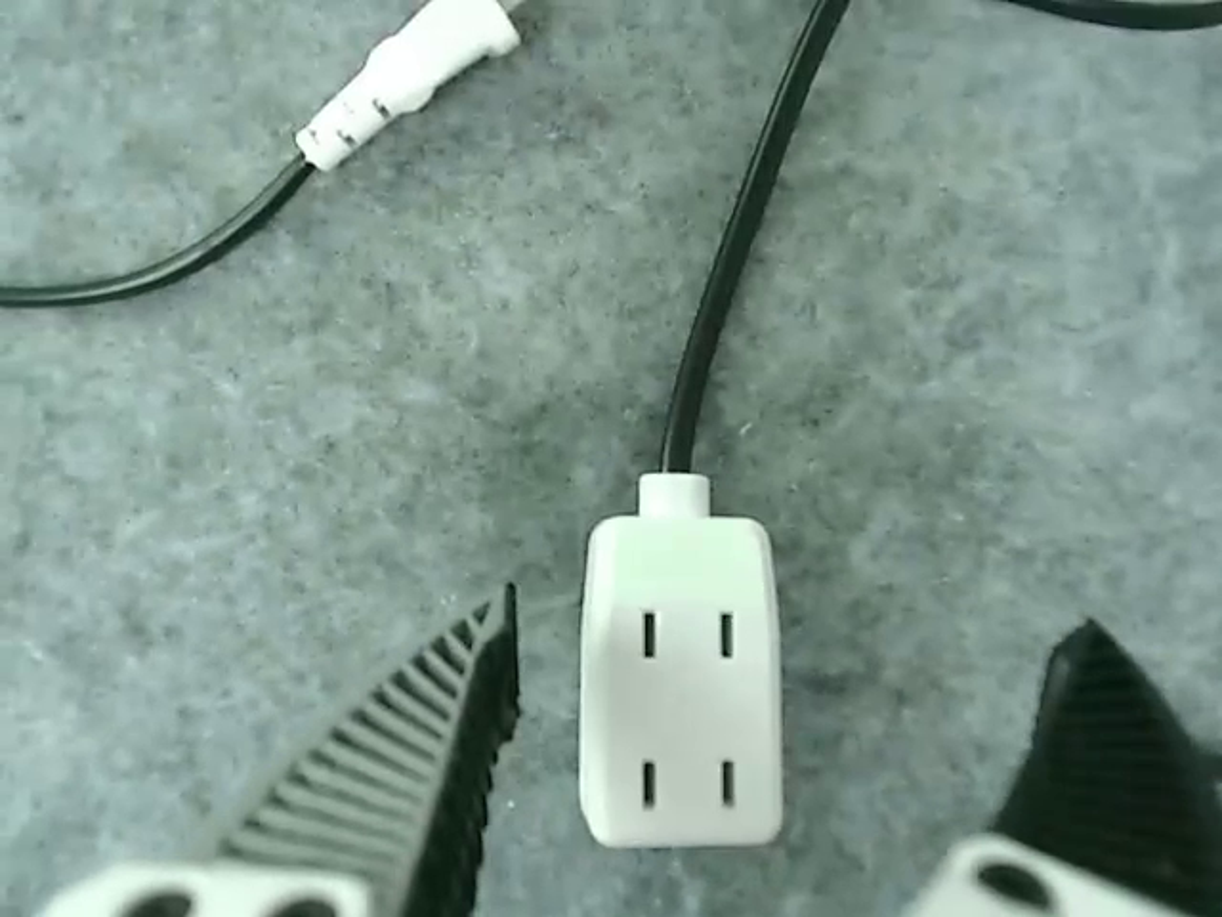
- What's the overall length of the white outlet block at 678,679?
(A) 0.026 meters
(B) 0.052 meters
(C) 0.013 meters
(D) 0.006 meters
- B
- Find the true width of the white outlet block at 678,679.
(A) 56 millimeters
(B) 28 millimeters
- B
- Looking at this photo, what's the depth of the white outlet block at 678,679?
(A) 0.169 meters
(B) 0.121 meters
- B
